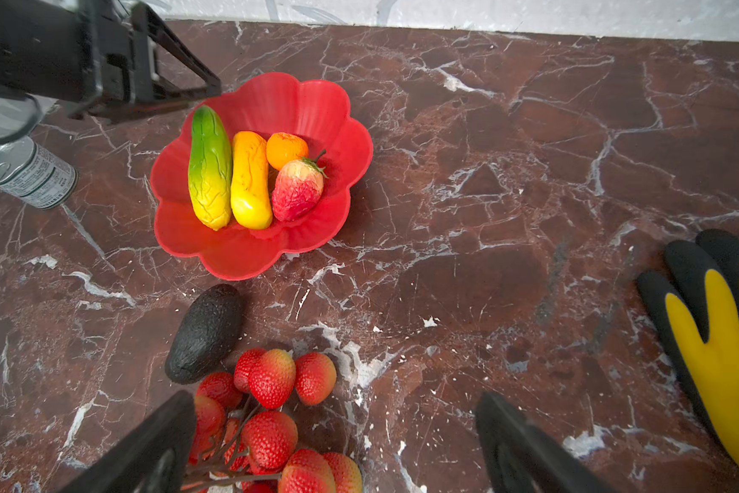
If a rail moved the gripper sideways until it reached the small dimpled orange at (288,147), would it carry the gripper left or right in the camera image? Format: JSON Answer: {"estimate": "left"}
If one sentence says the orange-yellow plastic oblong fruit at (251,207) is not left of centre and another says the orange-yellow plastic oblong fruit at (251,207) is not right of centre, which sentence is wrong, the first or the second? Format: JSON Answer: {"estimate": "the first"}
Relative to the orange-yellow plastic oblong fruit at (251,207), is a leftward gripper move in the camera view a move away from or toward it? Format: JSON Answer: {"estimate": "toward"}
